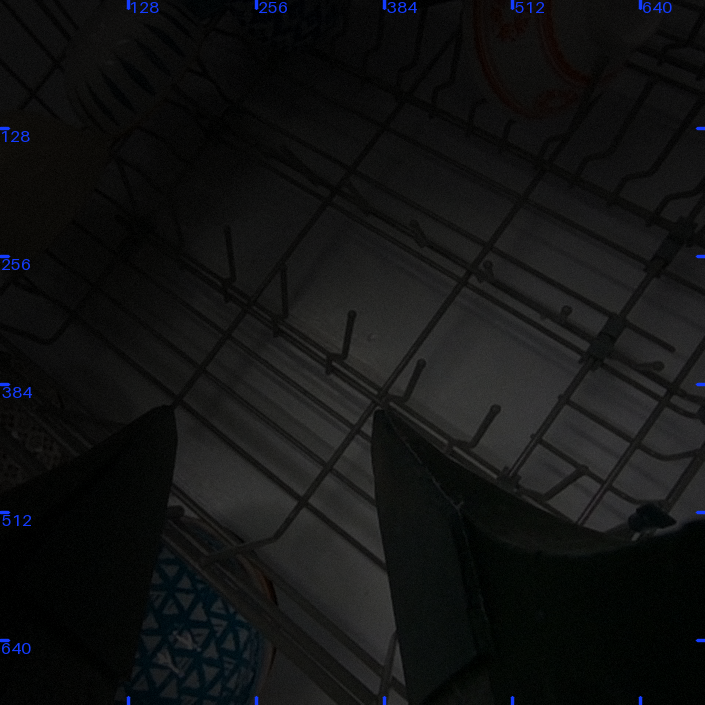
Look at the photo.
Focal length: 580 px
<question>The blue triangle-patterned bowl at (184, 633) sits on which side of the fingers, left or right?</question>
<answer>left</answer>
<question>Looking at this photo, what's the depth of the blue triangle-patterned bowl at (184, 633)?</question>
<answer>13 inches</answer>
